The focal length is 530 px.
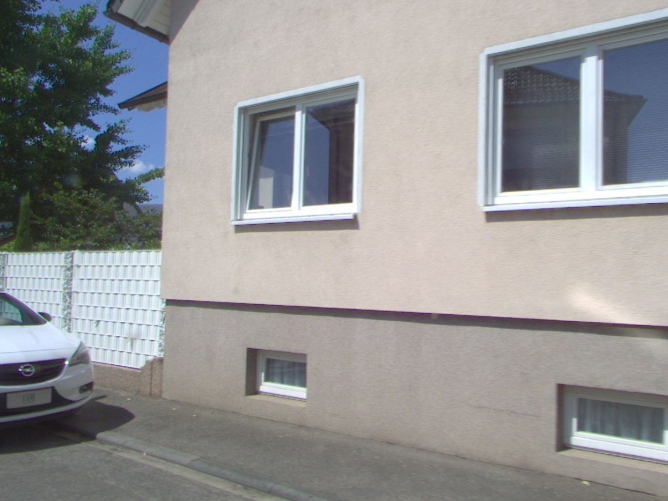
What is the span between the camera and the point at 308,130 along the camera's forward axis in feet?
19.8

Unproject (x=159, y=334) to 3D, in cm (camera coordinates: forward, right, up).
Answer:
(759, -237, -111)

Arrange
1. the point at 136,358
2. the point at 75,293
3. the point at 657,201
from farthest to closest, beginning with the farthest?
the point at 75,293
the point at 136,358
the point at 657,201

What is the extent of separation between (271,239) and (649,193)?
389 cm

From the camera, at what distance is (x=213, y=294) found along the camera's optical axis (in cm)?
664

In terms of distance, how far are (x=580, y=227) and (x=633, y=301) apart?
0.68 meters

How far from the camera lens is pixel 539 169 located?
4.62 meters

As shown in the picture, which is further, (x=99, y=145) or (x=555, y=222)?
(x=99, y=145)

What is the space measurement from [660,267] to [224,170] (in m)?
4.91

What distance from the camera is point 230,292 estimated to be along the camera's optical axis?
6453 mm

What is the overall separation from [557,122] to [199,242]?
4.46 m

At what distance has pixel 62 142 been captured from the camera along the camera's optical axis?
1307cm

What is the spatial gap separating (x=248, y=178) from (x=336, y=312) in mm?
2096

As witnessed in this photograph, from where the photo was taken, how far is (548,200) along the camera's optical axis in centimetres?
430

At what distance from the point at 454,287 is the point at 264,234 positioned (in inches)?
96.0

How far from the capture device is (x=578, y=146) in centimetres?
446

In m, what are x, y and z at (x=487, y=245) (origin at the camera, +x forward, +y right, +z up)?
(4.52, 1.35, 0.04)

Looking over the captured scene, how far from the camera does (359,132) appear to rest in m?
5.46

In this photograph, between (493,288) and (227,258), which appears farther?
(227,258)

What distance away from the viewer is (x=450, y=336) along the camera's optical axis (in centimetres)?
472

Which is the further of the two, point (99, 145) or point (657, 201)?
point (99, 145)

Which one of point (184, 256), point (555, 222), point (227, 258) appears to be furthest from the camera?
point (184, 256)

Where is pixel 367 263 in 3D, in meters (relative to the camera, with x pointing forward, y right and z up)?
(5.28, 0.35, -0.13)
